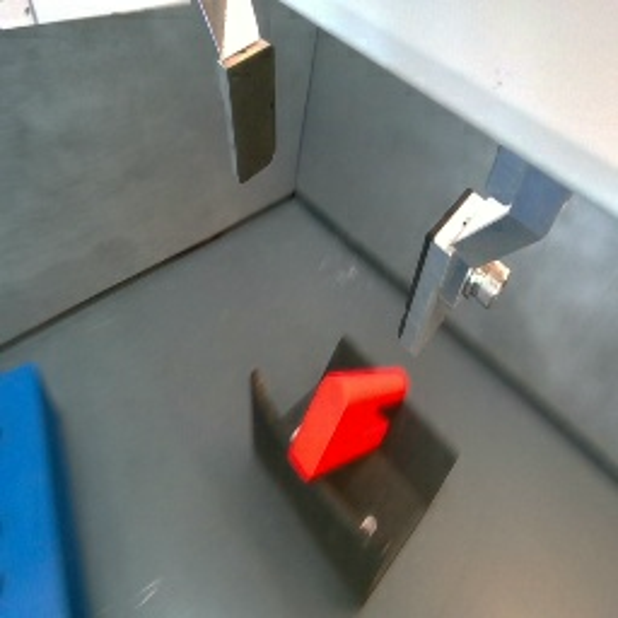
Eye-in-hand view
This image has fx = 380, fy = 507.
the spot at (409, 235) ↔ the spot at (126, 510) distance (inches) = 13.7
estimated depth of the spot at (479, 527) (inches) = 11.4
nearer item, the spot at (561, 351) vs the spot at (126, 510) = spot at (126, 510)
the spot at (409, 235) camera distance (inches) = 17.2
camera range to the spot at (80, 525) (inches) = 10.7
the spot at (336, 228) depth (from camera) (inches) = 19.2
